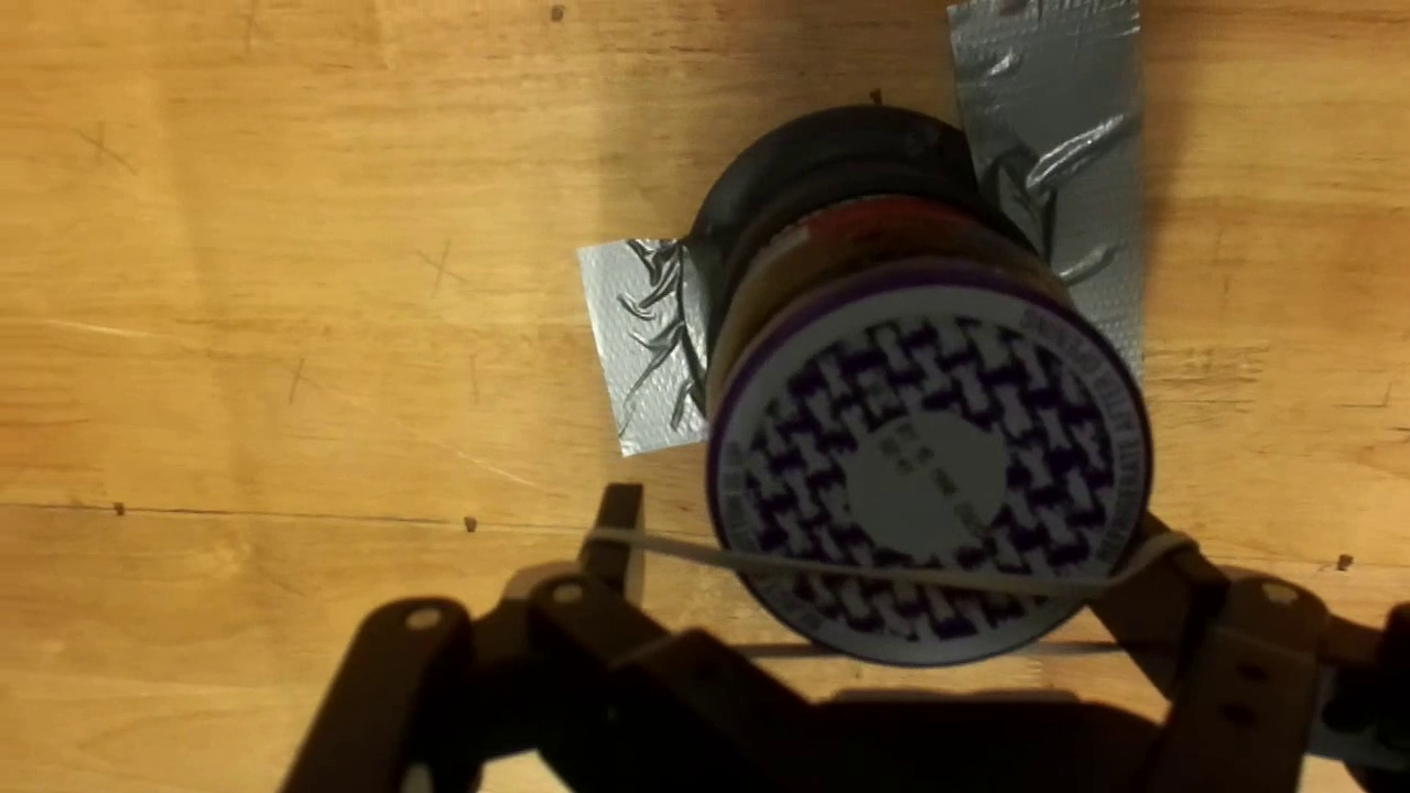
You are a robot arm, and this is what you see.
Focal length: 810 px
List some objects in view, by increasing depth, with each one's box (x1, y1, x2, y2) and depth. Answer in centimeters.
jar with purple lid: [705, 145, 1152, 665]; 11.6 cm
black round base: [685, 106, 1031, 347]; 22.4 cm
silver duct tape: [950, 0, 1145, 378]; 22.5 cm
silver duct tape: [578, 239, 707, 456]; 25.7 cm

